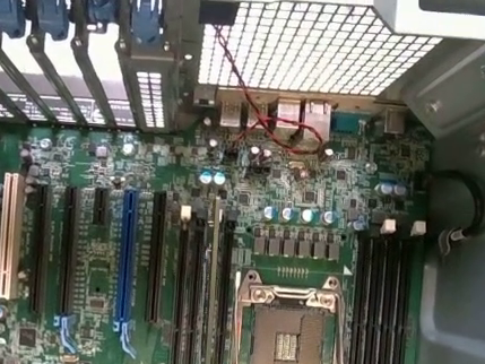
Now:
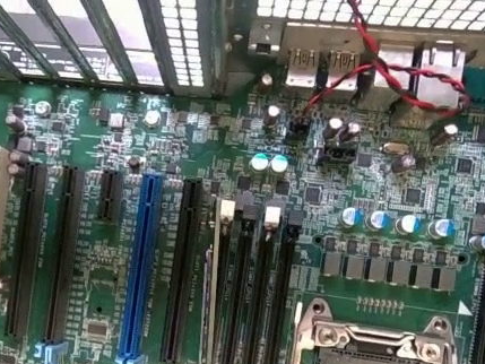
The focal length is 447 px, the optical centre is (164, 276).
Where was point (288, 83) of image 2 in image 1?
[222, 123]
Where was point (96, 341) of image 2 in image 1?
[97, 313]
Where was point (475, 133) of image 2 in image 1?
[346, 153]
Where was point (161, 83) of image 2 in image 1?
[133, 123]
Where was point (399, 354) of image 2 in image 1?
[307, 304]
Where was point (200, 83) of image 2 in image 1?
[162, 123]
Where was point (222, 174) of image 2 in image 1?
[180, 187]
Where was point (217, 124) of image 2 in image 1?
[174, 152]
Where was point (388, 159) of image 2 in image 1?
[292, 172]
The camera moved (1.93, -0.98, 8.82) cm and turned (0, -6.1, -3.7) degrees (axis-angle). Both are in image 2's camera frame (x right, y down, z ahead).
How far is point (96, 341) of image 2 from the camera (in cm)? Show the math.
In image 1: (97, 313)
Lens distortion: small
Corrected for the turn = (97, 313) rotated by (0, 6.1, 3.7) degrees = (143, 310)
Parallax in x = 143 - 96 = 47 px
Pixels from centre = 143 - 164 = -21 px
Depth = (focal length × move right - pixels from centre × move ahead) / parallax = (447 × 1.93 - (-21) × 8.82) / 47 = (862.71 - (-185.22)) / 47 = 1047.93 / 47 = 22.3 cm
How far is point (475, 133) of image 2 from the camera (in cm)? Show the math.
In image 1: (346, 153)
Lens distortion: too large to triangulate
Estimated depth ≈ 20.5 cm
